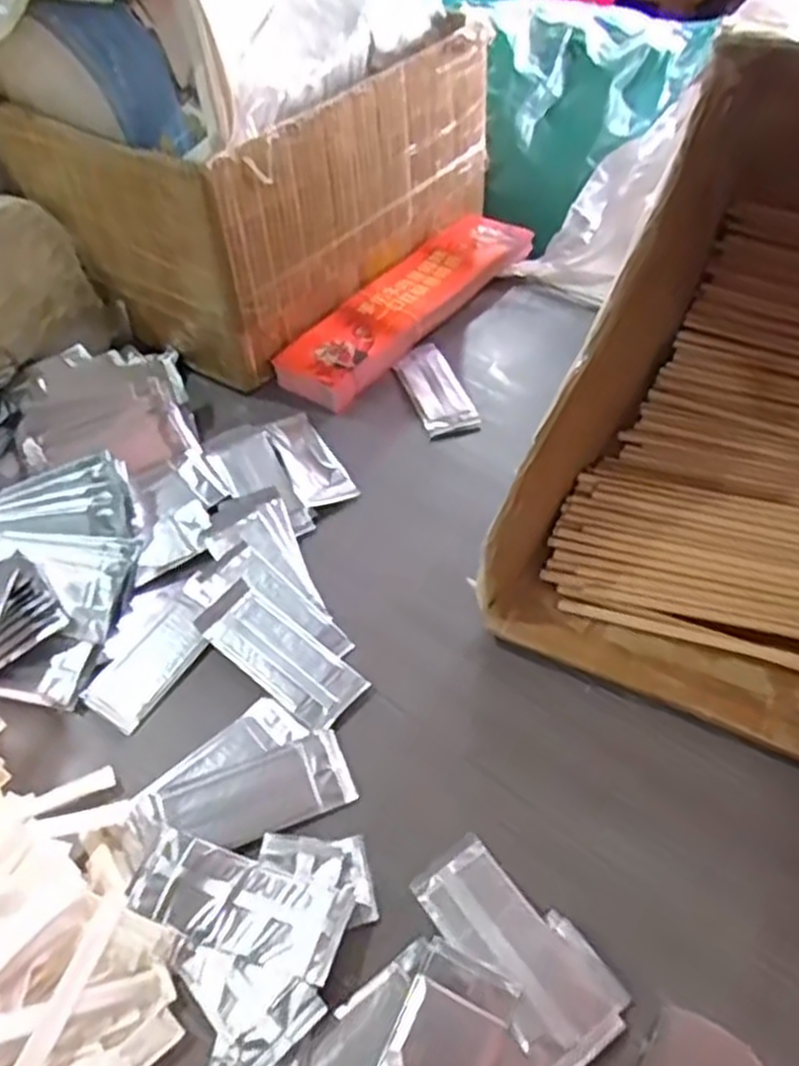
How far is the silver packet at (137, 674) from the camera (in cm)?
55.8
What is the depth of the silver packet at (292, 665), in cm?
55.1
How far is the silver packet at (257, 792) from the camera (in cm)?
48.0
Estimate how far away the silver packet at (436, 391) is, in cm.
73.6
